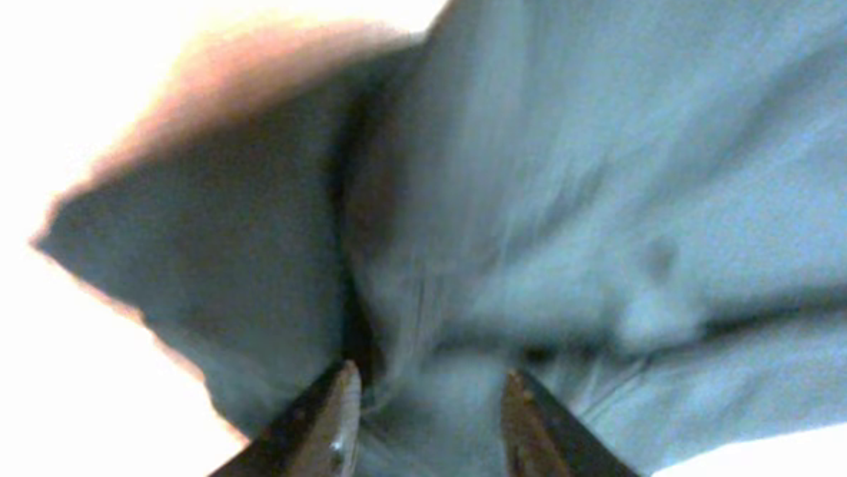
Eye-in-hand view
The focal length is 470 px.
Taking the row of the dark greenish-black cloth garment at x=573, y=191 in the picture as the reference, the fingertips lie below it.
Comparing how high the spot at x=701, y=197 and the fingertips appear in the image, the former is higher.
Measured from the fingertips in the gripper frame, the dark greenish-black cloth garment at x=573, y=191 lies 2 inches to the right, 0 inches up and 3 inches forward.
